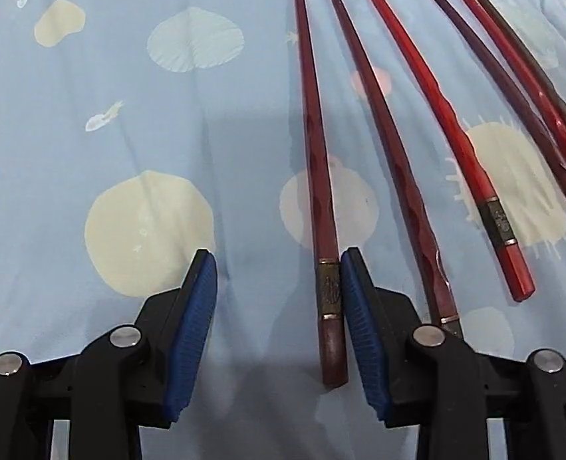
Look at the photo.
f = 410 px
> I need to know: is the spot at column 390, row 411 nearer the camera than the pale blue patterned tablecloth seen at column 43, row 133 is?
Yep.
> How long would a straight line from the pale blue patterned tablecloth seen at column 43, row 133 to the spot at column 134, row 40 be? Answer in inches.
2.6 inches.
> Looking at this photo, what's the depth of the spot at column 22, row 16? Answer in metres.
0.181 metres.
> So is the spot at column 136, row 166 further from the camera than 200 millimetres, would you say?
Nope.
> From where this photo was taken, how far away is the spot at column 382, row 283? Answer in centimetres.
13.3 centimetres.
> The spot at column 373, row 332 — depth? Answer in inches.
3.5 inches.
